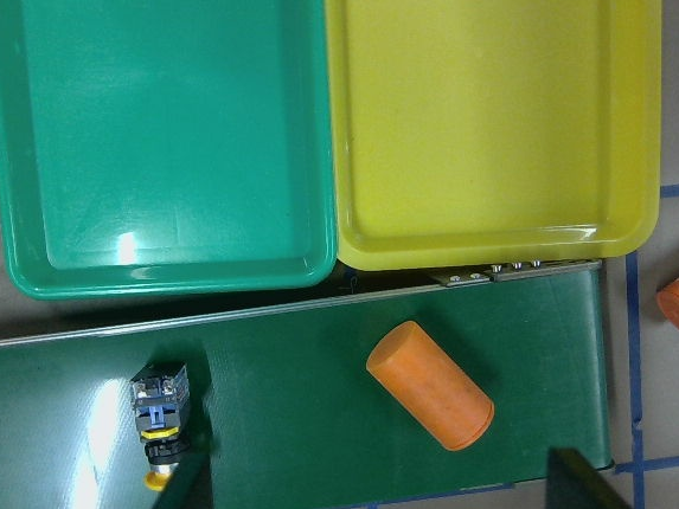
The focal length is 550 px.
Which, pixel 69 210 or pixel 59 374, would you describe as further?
pixel 69 210

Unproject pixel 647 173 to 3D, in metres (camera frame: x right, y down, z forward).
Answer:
(0.243, -0.064, 0.432)

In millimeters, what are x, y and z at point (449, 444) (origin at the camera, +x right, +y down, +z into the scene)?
(78, 134, 385)

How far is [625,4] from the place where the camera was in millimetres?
430

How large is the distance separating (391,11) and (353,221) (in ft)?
0.552

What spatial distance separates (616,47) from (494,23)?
9.9cm

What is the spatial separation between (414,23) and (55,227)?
1.073ft

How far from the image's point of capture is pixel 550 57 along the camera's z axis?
443 millimetres

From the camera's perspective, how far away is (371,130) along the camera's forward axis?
1.446 ft

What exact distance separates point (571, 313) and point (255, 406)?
0.240 metres

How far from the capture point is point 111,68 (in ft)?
1.396

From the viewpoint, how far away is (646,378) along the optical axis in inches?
18.70

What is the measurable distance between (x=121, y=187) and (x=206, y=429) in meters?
0.199

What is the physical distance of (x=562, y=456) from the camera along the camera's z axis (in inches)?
5.40

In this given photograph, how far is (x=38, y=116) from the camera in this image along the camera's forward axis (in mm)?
425

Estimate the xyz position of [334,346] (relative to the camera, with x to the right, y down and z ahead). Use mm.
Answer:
(-3, 66, 393)

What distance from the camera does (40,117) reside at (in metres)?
0.425

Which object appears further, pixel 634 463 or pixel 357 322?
pixel 634 463

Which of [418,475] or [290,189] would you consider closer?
[418,475]

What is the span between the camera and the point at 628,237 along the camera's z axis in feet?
1.427

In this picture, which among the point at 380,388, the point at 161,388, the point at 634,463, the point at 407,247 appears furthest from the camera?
the point at 634,463

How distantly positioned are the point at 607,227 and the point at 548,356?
128 millimetres

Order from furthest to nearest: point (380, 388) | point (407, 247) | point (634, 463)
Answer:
point (634, 463)
point (407, 247)
point (380, 388)
